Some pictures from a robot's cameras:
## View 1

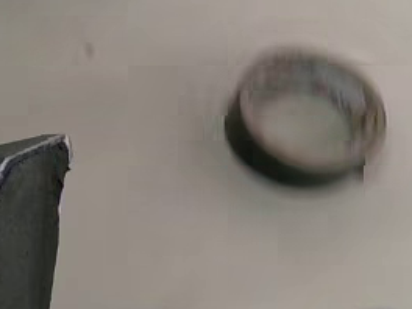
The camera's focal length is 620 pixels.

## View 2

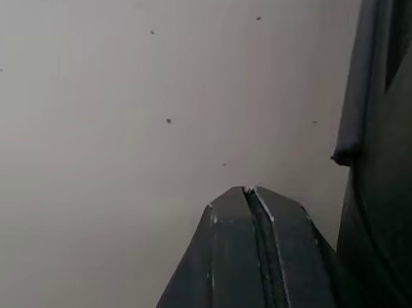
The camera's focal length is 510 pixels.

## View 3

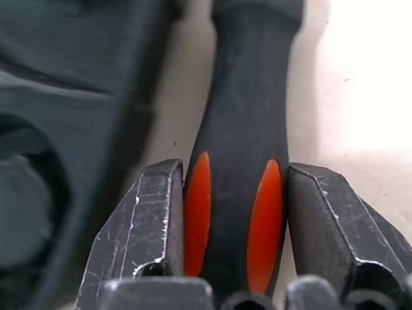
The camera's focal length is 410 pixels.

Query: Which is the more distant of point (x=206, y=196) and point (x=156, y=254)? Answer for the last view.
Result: point (x=206, y=196)
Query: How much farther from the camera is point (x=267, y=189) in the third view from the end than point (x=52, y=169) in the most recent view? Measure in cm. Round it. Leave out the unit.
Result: 11
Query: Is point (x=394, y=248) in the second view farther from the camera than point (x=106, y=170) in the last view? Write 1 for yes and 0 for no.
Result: 0
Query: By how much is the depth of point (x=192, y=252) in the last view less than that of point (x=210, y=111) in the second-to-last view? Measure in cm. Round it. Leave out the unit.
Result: 3
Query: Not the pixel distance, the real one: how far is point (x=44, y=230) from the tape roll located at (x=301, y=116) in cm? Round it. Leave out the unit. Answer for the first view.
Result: 15
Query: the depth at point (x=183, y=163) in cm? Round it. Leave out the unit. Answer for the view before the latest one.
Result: 11
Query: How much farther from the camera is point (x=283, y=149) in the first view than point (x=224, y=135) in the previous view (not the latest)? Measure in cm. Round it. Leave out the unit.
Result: 10
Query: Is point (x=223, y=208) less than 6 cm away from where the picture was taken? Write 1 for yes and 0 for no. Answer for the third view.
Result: 0
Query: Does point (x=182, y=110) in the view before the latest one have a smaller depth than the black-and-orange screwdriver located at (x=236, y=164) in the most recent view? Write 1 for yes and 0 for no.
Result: 0
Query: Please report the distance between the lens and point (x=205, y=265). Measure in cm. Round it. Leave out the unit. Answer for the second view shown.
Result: 7
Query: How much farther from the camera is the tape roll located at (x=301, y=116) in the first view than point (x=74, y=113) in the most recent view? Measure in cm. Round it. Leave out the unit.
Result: 13
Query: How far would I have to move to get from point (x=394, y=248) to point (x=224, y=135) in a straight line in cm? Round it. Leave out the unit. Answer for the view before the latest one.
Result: 5
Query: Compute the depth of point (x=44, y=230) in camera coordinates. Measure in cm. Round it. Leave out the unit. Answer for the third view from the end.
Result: 9
